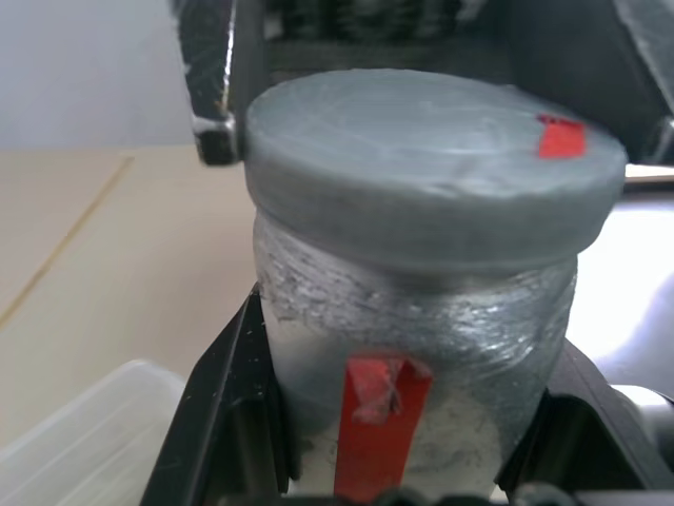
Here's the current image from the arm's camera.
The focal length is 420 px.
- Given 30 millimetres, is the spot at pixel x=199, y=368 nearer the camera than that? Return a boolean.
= false
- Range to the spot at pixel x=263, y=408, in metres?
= 0.059
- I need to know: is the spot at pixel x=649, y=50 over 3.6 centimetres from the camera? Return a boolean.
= true
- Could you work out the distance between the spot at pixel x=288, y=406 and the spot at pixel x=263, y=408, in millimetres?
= 5
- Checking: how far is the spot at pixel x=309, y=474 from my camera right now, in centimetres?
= 6.7
